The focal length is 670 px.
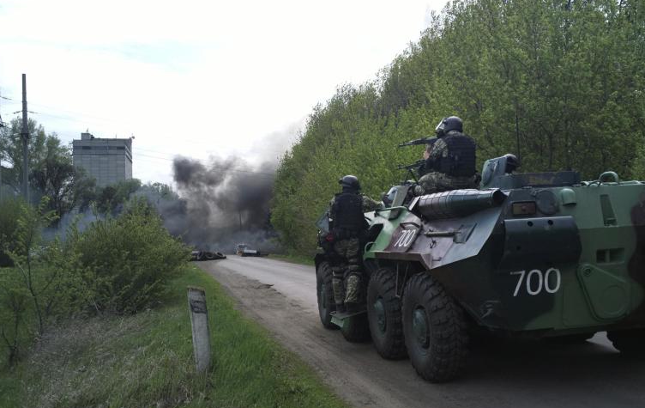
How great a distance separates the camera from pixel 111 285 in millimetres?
11958

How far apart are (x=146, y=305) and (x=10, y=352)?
2953 millimetres

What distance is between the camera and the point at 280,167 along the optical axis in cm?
4497

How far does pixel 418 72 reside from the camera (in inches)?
1073

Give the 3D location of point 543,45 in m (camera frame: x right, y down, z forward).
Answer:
(4.69, -3.35, 14.27)

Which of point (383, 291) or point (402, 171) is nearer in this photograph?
point (383, 291)

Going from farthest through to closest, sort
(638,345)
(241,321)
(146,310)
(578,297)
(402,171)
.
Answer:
1. (402,171)
2. (146,310)
3. (241,321)
4. (638,345)
5. (578,297)

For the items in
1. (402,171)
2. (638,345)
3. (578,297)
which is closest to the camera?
(578,297)

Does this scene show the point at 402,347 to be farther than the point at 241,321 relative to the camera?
No

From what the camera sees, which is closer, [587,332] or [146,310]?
[587,332]

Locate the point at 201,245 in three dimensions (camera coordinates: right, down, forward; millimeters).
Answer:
(-8790, 3005, 49119)

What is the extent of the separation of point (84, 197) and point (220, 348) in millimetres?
57642

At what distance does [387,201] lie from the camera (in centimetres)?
859

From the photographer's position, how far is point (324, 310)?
9723mm

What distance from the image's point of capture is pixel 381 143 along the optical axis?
23.4 metres

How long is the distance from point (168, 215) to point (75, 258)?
114 feet

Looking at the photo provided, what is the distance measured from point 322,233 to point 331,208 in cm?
82

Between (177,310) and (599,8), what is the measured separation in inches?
444

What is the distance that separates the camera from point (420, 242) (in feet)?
21.3

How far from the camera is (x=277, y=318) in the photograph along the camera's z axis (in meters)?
11.5

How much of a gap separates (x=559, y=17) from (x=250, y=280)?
38.0 ft

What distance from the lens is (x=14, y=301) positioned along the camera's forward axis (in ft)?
34.1

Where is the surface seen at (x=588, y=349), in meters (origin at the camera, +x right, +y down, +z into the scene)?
(2.87, 1.56, 7.20)
